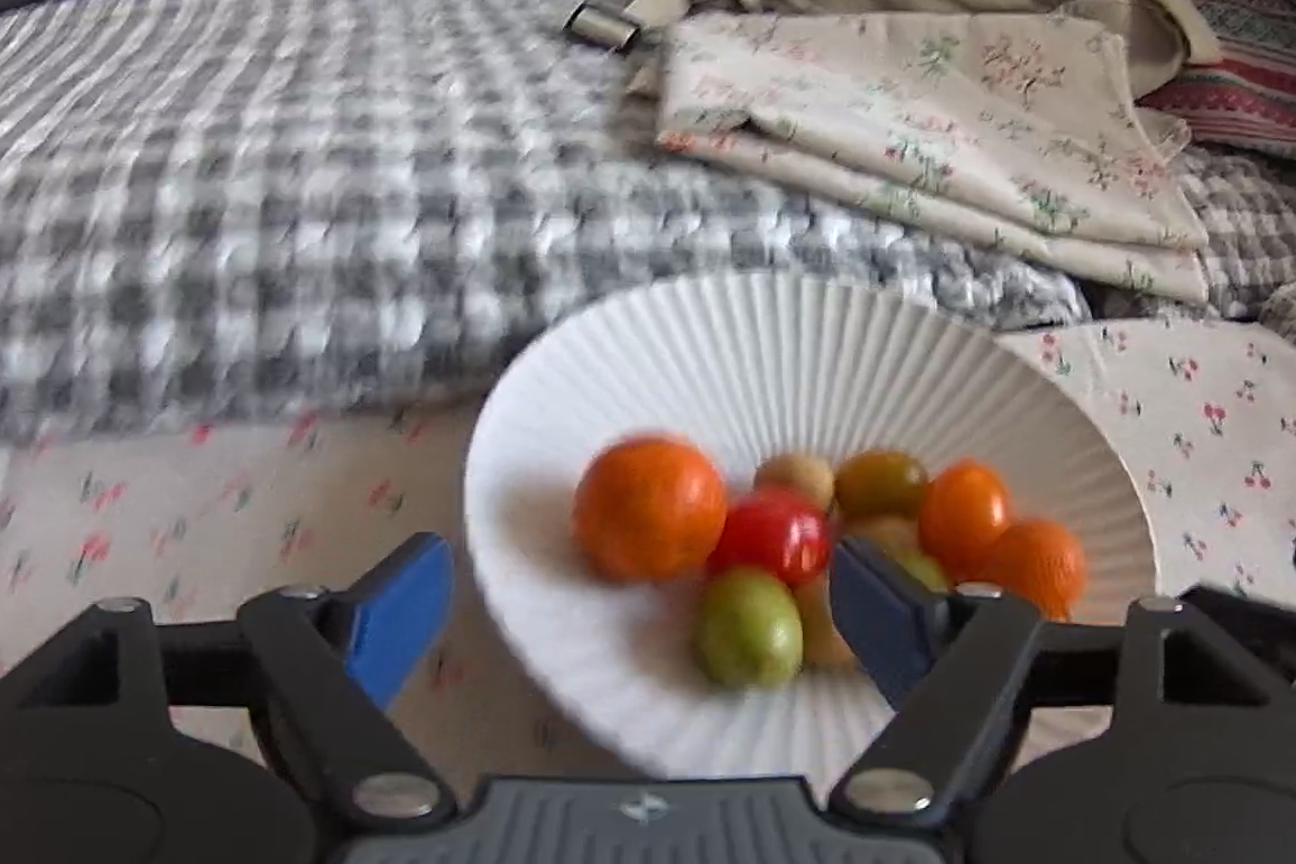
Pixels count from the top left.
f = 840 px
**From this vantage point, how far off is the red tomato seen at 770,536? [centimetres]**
Its depth is about 23.1 centimetres.

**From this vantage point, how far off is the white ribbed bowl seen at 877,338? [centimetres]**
Its depth is about 31.1 centimetres.

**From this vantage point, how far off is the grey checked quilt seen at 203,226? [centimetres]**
Its depth is about 29.7 centimetres.

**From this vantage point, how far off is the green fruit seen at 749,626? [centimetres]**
Its depth is about 20.0 centimetres.

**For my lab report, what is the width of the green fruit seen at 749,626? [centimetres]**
Approximately 2.7 centimetres.

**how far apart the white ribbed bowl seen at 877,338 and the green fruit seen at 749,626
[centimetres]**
Roughly 14.8 centimetres.

